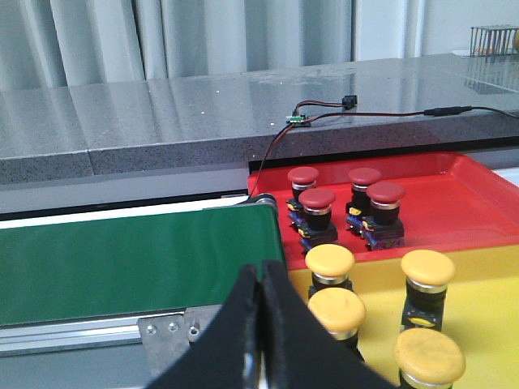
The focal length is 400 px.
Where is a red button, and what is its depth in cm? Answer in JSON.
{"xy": [316, 198], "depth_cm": 40.9}
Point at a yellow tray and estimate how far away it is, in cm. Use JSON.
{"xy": [482, 301], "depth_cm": 36.2}
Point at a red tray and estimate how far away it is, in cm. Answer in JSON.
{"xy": [458, 206], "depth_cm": 52.2}
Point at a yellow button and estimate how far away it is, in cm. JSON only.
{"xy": [427, 354], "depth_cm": 22.1}
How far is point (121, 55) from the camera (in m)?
1.120
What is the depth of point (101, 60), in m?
1.151
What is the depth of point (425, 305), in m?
0.299
